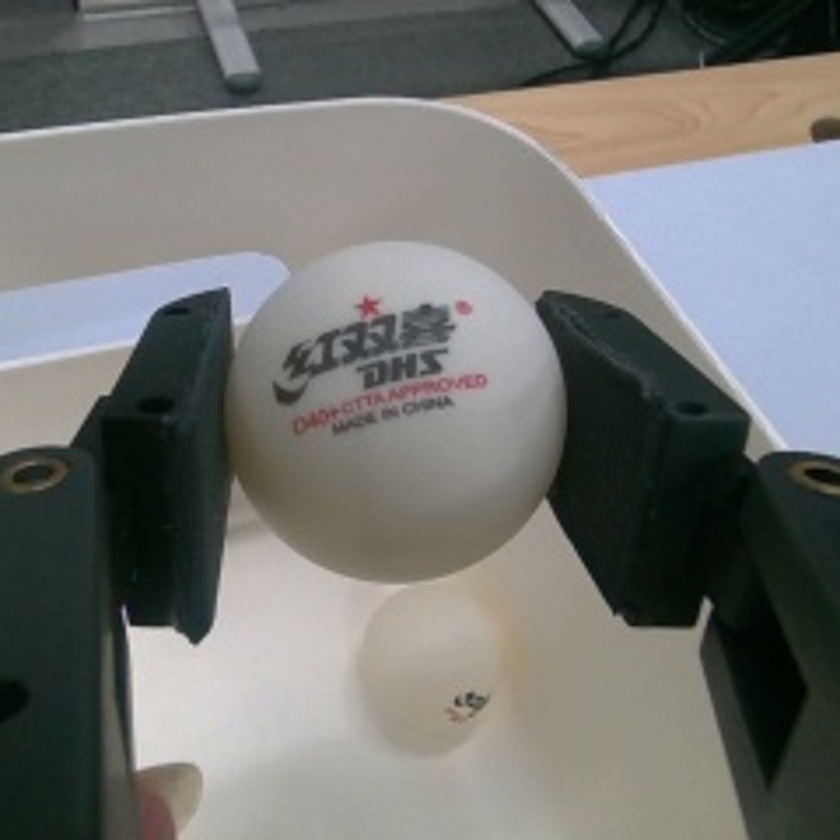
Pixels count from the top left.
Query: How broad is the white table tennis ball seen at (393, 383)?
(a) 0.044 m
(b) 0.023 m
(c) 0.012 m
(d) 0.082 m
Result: a
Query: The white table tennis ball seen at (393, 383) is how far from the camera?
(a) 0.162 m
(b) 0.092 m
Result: b
